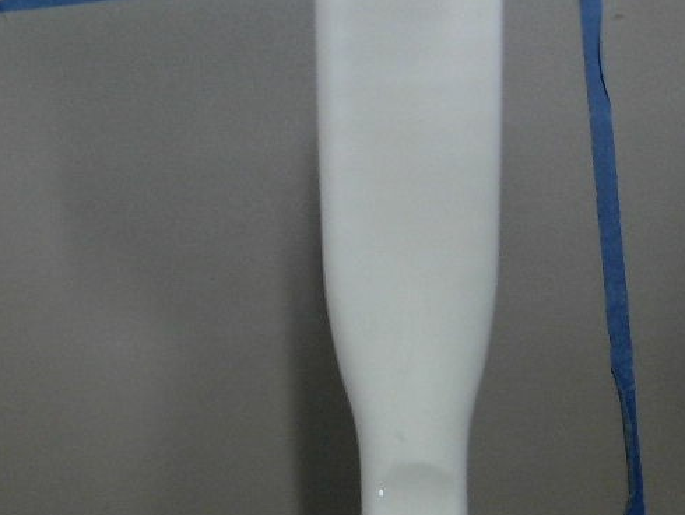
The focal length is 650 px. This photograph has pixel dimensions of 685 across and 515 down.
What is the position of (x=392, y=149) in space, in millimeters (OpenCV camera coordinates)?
(9, -19, 113)

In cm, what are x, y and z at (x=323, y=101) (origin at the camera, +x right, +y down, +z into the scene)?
(-0.3, -2.9, 12.0)

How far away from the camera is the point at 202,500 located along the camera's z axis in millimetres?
298

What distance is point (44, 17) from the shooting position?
298 mm

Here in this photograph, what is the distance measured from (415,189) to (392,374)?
0.108 ft

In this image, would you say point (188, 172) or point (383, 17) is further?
point (188, 172)

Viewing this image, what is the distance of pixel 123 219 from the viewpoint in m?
0.298

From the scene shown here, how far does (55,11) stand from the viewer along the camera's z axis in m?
0.297

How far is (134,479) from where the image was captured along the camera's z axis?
0.983 feet

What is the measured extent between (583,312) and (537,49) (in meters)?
0.119

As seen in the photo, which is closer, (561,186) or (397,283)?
(397,283)

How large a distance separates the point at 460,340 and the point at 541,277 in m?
0.187

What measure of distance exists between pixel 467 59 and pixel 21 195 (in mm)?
251

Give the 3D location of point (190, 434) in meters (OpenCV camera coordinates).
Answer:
(-0.070, 0.081, 0.298)

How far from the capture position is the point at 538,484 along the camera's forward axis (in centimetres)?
29.0

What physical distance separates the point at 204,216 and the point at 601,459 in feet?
0.692

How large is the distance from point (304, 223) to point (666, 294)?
0.166 metres

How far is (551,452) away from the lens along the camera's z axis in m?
0.290

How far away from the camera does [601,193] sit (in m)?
0.287

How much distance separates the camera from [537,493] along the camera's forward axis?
290 mm

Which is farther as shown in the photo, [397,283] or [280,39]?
[280,39]
